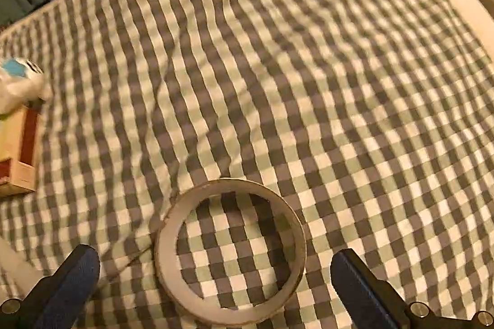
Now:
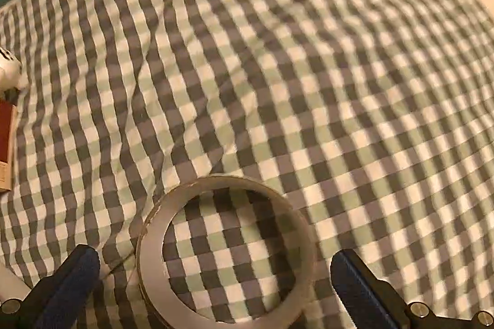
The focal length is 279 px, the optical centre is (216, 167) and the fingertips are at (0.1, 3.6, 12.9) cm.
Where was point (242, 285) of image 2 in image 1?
[245, 276]
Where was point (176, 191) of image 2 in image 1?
[190, 192]
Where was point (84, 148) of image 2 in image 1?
[107, 155]
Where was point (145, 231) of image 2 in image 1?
[163, 226]
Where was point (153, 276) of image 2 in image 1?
[168, 267]
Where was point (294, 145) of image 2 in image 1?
[290, 156]
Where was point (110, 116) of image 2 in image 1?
[131, 128]
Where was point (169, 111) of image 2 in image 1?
[185, 125]
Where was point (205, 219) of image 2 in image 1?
[214, 218]
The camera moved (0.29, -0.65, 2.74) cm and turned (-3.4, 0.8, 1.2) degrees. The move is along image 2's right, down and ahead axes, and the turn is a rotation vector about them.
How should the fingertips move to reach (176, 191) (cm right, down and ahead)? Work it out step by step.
Match in image 1: (190, 192)
Lens distortion: small
With the camera's turn undone = (190, 192) rotated by (3.4, -0.8, -1.2) degrees = (187, 176)
Shift in y = 176 - 191 = -15 px
Pixels from centre = 176 - 167 = 9 px
Depth = (focal length * move down - pixels from centre * move ahead) / shift = (279 * (-0.65) - 9 * 2.74) / (-15) = (-181.35 - 24.66) / (-15) = -206.01 / (-15) = 13.7 cm
Right of the camera = (x - centre x) * depth / focal length = (176 - 216) * 13.7 / 279 = -2.0 cm
Down from the camera = (y - centre y) * depth / focal length = (191 - 167) * 13.7 / 279 = 1.2 cm
Offset = (right, down, depth) - fingertips = (-2.0, 1.2, 13.7) - (0.1, 3.6, 12.9) = (-2.1, -2.4, 0.8) cm
Would closing now pinch that exact spot? no
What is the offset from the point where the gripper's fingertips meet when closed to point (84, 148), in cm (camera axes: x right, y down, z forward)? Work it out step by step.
Match in image 1: (107, 155)
Lens distortion: too large to triangulate
Estimated depth ≈ 17.8 cm
Right of the camera ≈ -9.1 cm
Down from the camera ≈ -1.4 cm
Offset = (right, down, depth) - fingertips = (-9.1, -1.4, 17.8) - (0.1, 3.6, 12.9) = (-9.2, -5.0, 4.9) cm
Would closing now pinch that exact spot? no
